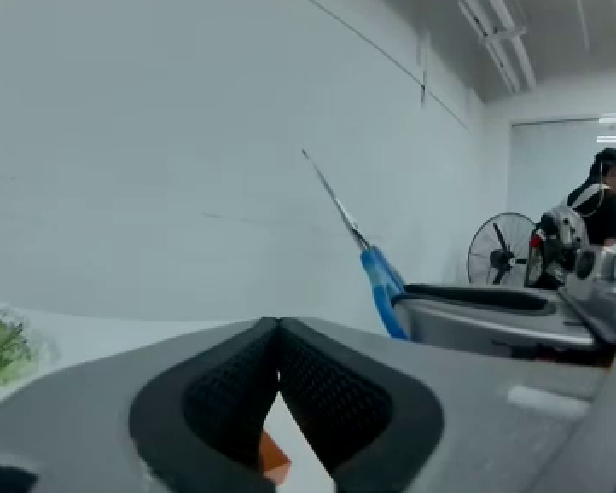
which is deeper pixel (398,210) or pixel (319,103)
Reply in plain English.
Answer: Of pixel (398,210) and pixel (319,103), the more remote from the camera is pixel (398,210).
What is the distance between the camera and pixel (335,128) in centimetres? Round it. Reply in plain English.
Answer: The distance between the lens and pixel (335,128) is 112 cm.
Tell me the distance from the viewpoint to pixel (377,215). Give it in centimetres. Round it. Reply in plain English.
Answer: The distance between the lens and pixel (377,215) is 142 cm.
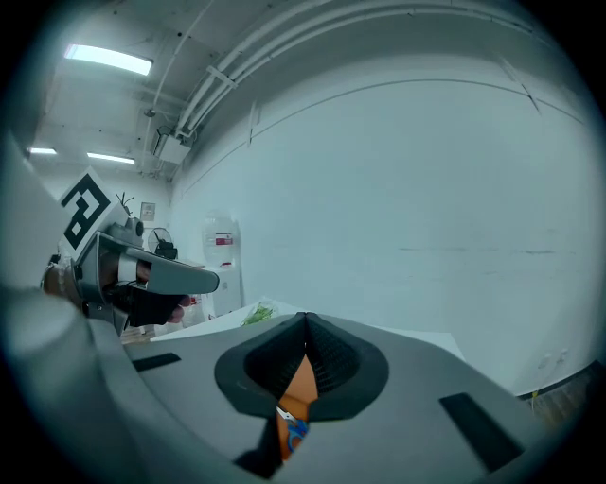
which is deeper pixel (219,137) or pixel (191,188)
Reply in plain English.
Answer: Of pixel (219,137) and pixel (191,188), the more remote from the camera is pixel (191,188).
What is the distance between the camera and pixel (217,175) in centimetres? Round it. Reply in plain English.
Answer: The distance between the lens and pixel (217,175) is 152 cm.
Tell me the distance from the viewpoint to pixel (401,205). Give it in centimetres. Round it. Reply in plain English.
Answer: The distance between the lens and pixel (401,205) is 60 cm.
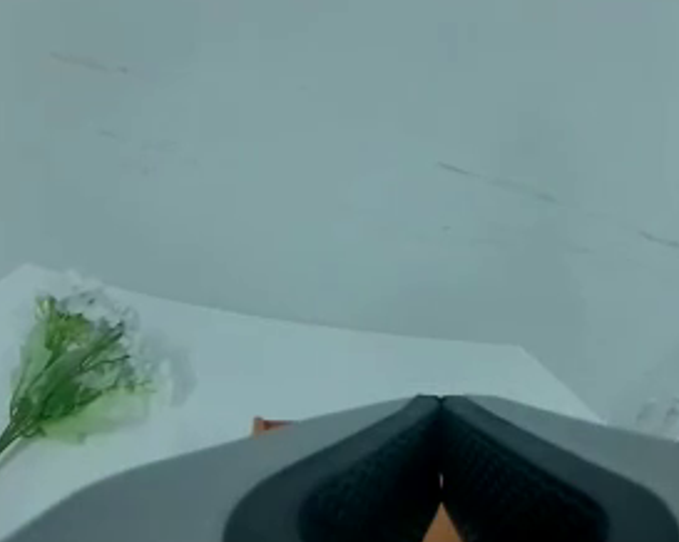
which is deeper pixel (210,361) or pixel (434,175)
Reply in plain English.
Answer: Of pixel (210,361) and pixel (434,175), the more remote from the camera is pixel (434,175).
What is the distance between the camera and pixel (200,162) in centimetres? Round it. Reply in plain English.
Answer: The distance between the lens and pixel (200,162) is 68 cm.
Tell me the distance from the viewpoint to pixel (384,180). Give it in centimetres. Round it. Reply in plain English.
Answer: The distance between the lens and pixel (384,180) is 73 cm.
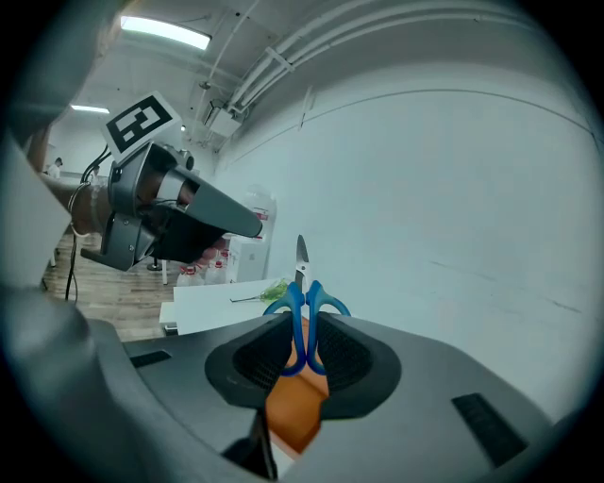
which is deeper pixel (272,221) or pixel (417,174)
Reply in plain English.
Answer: Of pixel (272,221) and pixel (417,174), the more remote from the camera is pixel (272,221).
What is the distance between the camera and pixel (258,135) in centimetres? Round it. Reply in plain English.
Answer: The distance between the lens and pixel (258,135) is 185 cm.
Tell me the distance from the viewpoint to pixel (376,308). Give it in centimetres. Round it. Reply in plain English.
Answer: The distance between the lens and pixel (376,308) is 67 cm.
